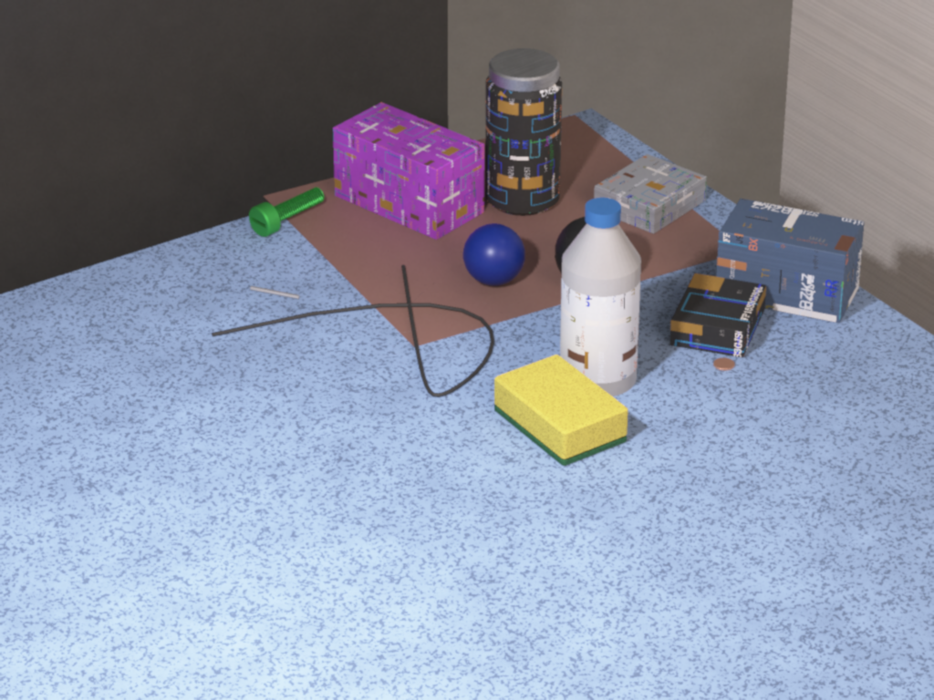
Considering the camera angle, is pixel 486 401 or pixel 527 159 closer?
pixel 486 401

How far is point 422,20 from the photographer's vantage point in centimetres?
310.2

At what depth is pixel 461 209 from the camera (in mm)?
2691

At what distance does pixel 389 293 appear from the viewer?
2598 mm

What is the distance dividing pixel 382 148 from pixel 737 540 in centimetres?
60.2

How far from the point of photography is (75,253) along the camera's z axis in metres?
2.982

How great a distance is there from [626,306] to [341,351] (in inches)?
10.59

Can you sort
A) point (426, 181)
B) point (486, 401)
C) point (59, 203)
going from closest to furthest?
point (486, 401) < point (426, 181) < point (59, 203)

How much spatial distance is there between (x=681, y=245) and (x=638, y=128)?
184.3 cm

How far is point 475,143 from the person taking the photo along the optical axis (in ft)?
8.797

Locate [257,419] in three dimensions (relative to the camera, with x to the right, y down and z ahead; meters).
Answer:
(-0.178, 0.059, 2.423)

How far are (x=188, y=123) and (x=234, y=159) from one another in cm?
7.9

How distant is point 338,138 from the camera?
271.0 cm

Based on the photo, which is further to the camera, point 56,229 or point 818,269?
point 56,229

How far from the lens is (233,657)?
7.058 feet

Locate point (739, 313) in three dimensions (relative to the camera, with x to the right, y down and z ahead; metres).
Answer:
(0.240, -0.032, 2.516)

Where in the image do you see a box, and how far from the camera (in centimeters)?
(653, 192), 270.0 centimeters

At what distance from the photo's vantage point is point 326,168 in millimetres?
3121
